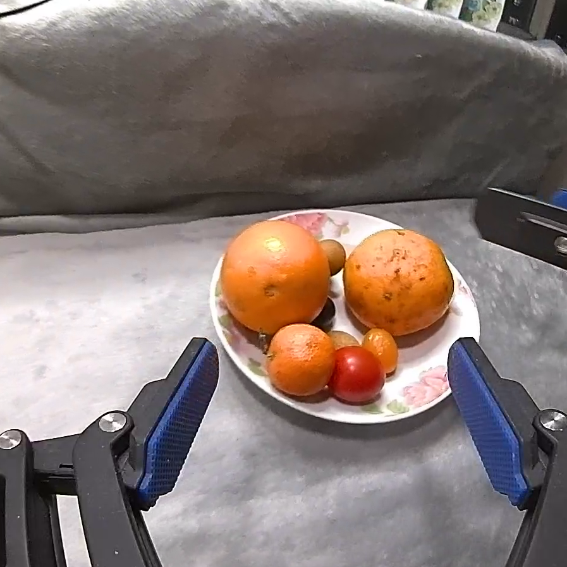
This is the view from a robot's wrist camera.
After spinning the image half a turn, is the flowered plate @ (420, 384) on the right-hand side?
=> no
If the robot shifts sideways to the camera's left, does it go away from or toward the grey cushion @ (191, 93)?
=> toward
